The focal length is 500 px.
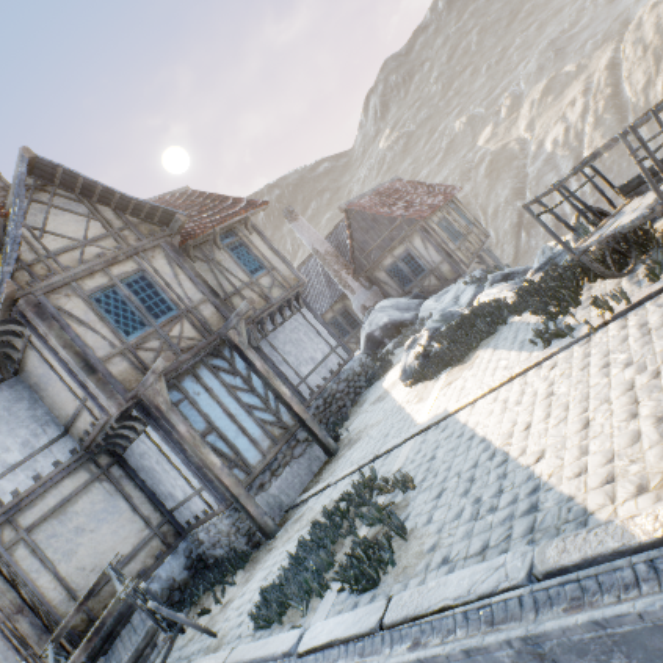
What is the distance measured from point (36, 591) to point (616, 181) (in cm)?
4555

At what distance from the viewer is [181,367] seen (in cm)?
1135

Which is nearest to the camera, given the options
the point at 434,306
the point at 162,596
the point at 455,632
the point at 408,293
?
the point at 455,632

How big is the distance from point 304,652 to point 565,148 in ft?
175

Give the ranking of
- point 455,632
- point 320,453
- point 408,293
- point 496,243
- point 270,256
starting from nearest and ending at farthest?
point 455,632 → point 320,453 → point 270,256 → point 408,293 → point 496,243

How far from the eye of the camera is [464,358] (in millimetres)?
10662

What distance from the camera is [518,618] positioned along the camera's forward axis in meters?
3.76

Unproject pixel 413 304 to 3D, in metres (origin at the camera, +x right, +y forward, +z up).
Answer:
(3.39, 21.15, 1.18)

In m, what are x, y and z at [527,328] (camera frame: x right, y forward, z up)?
(3.51, 9.16, 0.08)

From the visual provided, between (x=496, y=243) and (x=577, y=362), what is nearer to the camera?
(x=577, y=362)

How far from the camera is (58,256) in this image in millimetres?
10910

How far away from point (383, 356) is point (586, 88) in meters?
49.7

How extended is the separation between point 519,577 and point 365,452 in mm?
6582

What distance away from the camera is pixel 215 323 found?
12497mm

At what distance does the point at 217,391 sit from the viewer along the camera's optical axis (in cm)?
1180

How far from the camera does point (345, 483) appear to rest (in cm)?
970

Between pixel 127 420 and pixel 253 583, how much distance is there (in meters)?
4.12

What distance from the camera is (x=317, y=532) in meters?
7.66

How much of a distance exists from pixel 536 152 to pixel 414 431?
171 feet

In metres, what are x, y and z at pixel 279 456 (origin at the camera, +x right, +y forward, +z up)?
(-1.23, 11.89, -2.89)

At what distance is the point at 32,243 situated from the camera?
10.6 meters

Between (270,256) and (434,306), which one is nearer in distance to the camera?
(270,256)

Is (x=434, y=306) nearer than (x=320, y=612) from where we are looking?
No
